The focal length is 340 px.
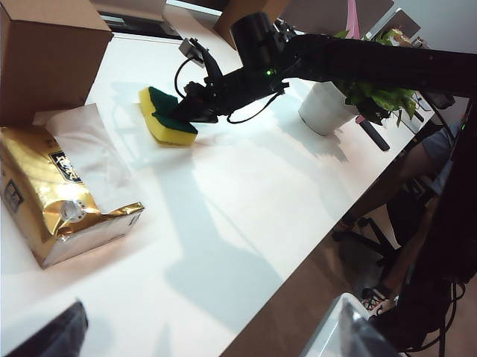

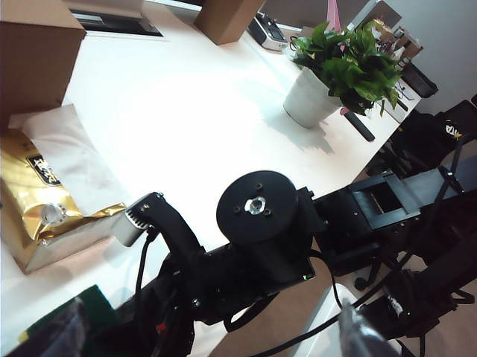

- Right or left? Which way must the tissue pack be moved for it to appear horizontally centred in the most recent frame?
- Right.
